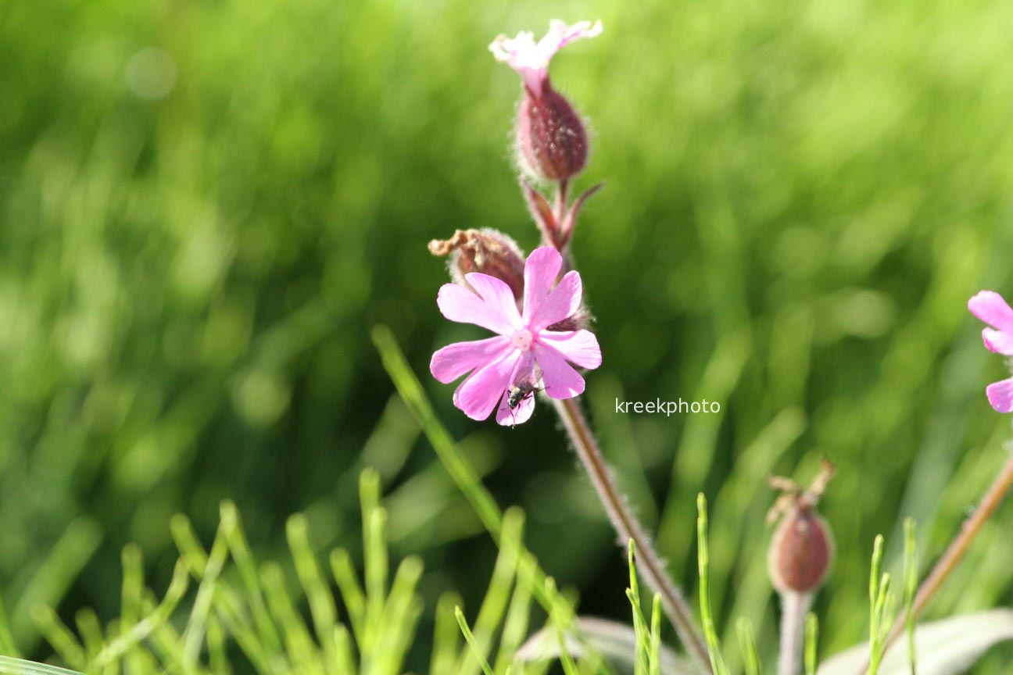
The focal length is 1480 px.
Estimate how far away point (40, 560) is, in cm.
26.5
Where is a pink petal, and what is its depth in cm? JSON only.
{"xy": [466, 357], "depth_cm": 17.5}
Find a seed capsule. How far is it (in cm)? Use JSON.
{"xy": [800, 537], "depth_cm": 21.1}
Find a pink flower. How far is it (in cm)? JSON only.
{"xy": [515, 340], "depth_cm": 17.9}
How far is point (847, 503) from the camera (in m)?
0.282
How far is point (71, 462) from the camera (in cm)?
27.2
